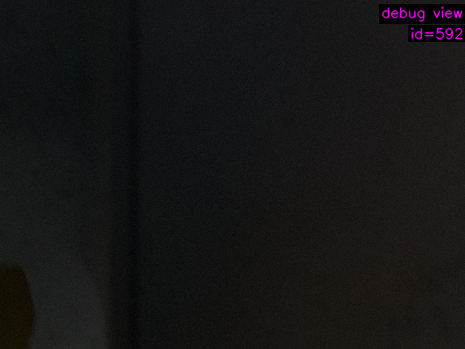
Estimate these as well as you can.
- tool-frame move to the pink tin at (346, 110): 1.3 cm to the right, 2.8 cm up and 1.5 cm forward
